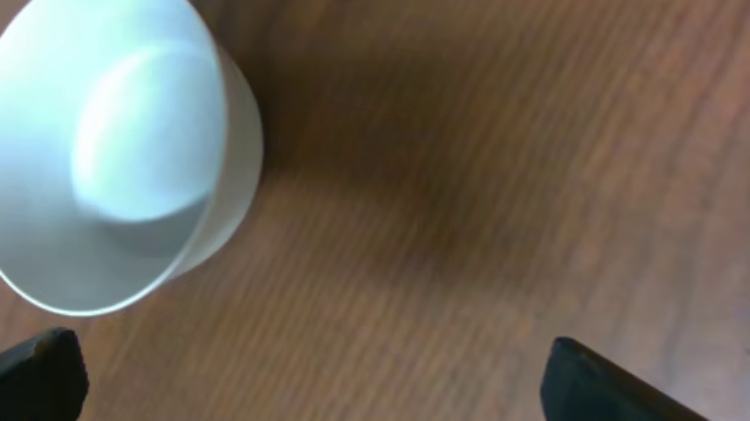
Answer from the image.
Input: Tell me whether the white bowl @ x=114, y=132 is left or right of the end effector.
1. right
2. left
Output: 2
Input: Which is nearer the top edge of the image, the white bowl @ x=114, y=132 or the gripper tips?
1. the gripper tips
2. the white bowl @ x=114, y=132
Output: 2
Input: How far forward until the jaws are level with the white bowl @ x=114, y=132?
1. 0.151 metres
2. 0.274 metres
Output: 1
